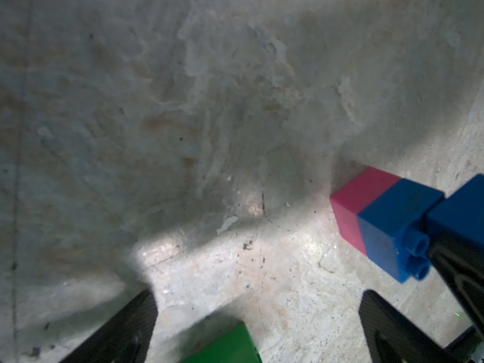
the green brick at (226,345) alignment move from the tool axis: left by 0.7 inches, down by 1.6 inches
the blue brick at (394,217) alignment move from the tool axis: right by 2.5 inches, up by 1.0 inches
the blue brick at (394,217) depth estimate: 3.9 inches
